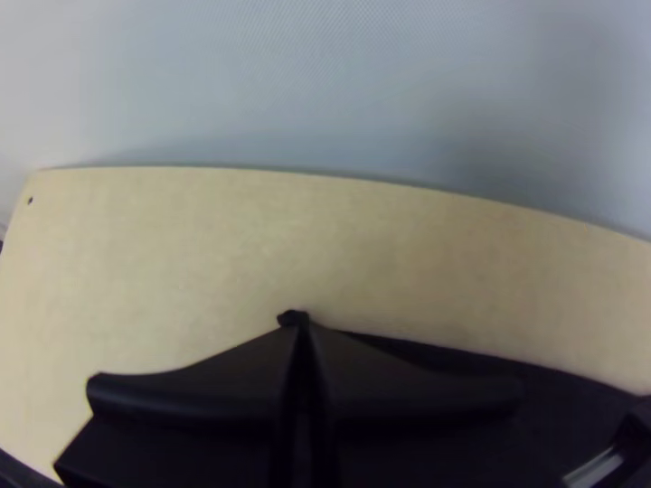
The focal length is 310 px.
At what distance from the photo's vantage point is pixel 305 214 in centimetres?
13.3

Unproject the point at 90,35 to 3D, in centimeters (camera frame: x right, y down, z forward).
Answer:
(-9.8, -9.2, 8.2)

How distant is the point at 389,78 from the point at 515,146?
7.1 cm

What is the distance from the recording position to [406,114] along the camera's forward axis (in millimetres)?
123

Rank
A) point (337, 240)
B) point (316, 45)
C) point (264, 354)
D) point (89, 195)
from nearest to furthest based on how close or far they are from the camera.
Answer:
point (264, 354) → point (316, 45) → point (337, 240) → point (89, 195)

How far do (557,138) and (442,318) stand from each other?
10.3 centimetres

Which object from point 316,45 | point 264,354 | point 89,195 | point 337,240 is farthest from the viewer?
point 89,195

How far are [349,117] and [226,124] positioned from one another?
0.193 feet

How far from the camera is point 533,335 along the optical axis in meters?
0.107

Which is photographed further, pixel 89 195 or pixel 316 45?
pixel 89 195

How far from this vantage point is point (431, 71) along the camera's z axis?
10.1cm

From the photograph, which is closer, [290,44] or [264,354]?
[264,354]

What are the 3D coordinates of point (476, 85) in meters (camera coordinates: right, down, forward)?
(0.061, -0.062, 0.102)

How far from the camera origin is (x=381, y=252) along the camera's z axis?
0.125 metres

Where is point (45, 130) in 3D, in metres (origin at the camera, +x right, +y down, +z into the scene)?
(-0.184, -0.078, 0.134)

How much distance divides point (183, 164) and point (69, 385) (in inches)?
5.59

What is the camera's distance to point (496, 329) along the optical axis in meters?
0.110

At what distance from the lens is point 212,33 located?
0.303 feet

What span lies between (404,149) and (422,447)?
0.130m

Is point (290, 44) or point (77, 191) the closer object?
point (290, 44)

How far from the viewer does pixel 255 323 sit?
0.384 feet

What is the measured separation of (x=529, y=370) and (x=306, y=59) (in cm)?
15.2

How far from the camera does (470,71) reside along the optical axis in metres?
0.097
